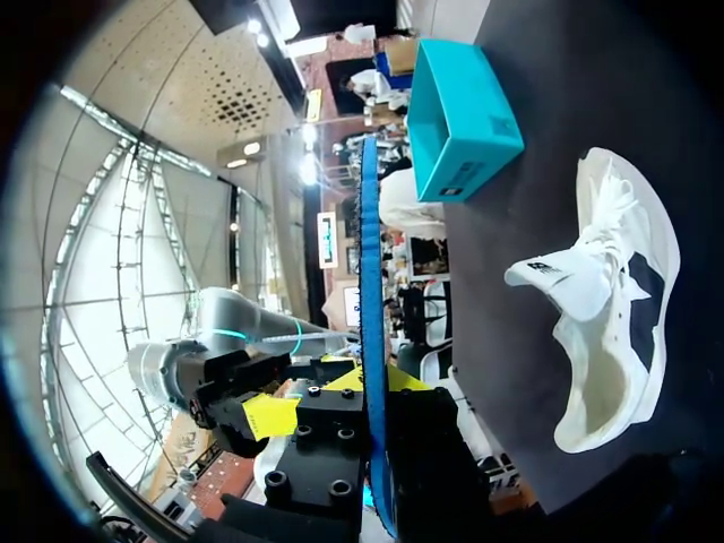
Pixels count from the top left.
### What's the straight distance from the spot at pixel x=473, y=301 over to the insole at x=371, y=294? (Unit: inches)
26 in

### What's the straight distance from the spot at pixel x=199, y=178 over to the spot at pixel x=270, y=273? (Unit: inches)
123 in

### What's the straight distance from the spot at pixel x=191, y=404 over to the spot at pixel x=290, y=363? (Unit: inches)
5 in

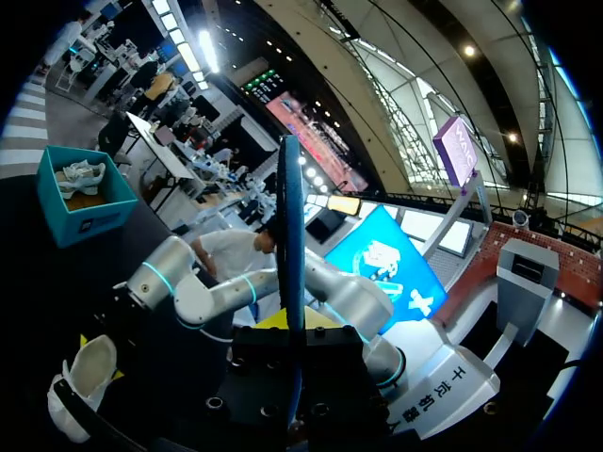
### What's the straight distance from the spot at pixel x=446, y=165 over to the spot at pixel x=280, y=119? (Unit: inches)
221 in

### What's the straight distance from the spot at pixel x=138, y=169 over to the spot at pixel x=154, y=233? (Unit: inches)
106 in

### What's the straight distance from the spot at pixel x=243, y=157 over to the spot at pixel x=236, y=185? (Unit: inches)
58 in

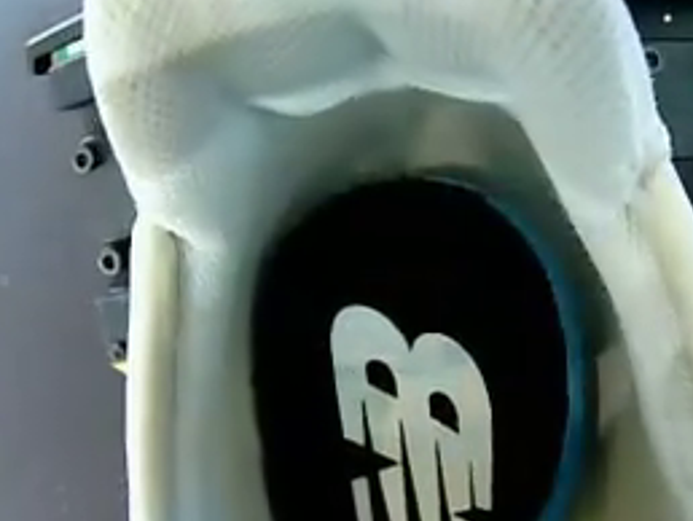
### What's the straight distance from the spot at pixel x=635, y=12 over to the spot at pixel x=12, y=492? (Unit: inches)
8 in

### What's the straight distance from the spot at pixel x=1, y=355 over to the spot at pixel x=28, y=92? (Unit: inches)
4 in

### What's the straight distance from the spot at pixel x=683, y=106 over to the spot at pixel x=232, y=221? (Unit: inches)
3 in

